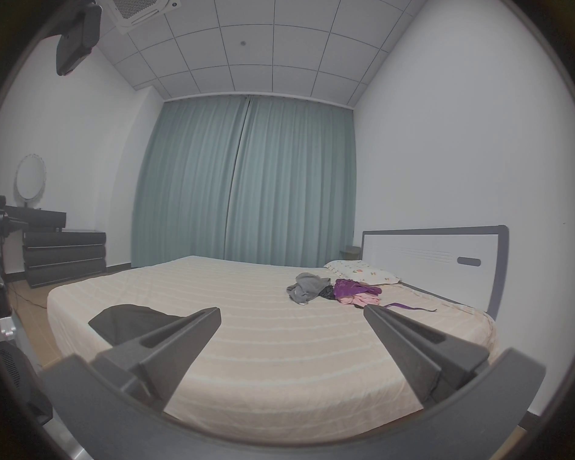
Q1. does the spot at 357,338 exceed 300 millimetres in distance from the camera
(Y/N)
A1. Y

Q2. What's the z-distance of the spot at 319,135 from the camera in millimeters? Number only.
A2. 2081

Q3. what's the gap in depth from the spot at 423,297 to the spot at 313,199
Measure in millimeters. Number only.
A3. 1283

